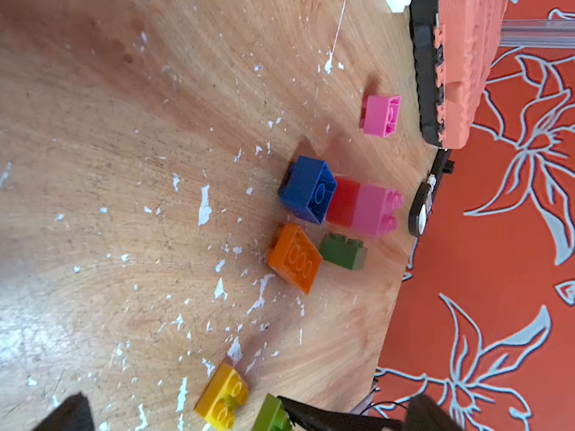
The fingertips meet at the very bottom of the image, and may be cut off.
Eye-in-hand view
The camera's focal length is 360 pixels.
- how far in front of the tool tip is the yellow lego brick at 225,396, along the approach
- 0.092 m or so.
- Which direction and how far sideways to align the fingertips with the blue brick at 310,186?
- From here, 0.040 m right.
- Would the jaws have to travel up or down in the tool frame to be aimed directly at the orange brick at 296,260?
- To aim directly at the orange brick at 296,260, the end effector must shift, in its own frame, down.
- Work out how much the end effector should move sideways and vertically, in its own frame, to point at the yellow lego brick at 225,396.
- It's 0.014 m left and 0.116 m down in the gripper's frame.
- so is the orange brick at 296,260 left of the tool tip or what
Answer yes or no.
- no
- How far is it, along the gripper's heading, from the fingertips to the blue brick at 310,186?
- About 0.144 m along the axis.
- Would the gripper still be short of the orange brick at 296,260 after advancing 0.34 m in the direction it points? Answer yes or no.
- no
